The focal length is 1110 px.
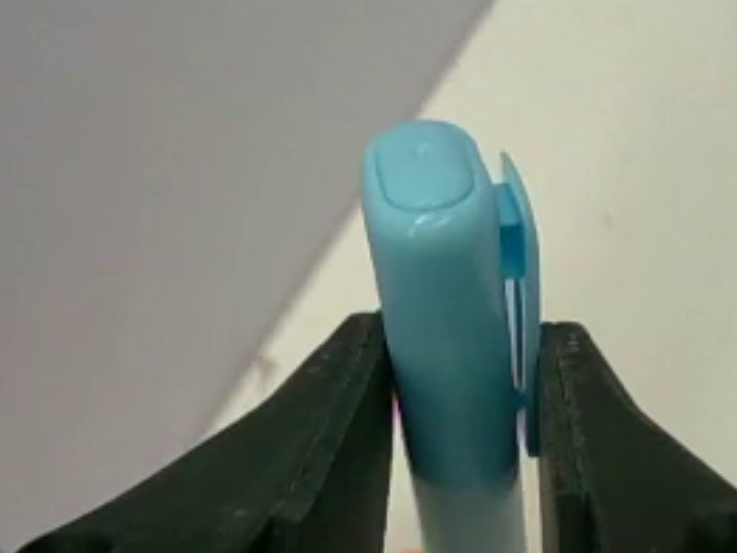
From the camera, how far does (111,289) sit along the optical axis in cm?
40.9

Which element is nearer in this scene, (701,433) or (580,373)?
(580,373)

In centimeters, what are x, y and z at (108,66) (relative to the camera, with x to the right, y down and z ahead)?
(-8.6, -7.1, 37.9)

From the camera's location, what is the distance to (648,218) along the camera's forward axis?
1.428 feet

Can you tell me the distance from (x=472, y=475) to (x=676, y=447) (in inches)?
1.78

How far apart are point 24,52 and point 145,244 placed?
3.45 inches

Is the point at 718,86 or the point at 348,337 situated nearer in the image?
the point at 348,337

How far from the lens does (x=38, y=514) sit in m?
0.415

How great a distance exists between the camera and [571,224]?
0.449m

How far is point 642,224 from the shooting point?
43.5 centimetres

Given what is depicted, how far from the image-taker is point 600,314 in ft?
1.386

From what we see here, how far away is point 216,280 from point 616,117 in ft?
0.598

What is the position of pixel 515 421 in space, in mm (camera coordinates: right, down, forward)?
(18, 18, 137)

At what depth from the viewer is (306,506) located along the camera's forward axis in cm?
9.1

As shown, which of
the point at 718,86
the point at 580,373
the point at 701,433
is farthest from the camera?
the point at 718,86

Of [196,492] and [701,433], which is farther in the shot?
[701,433]

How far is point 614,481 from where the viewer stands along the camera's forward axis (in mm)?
88

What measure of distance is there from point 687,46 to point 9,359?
30.2 cm

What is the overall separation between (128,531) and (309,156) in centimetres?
39.1

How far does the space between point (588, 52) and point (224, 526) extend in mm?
442

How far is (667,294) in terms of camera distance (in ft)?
1.360

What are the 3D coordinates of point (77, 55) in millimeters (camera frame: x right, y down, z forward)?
(-93, -72, 368)

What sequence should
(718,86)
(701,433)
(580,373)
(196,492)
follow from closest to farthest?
(196,492) → (580,373) → (701,433) → (718,86)
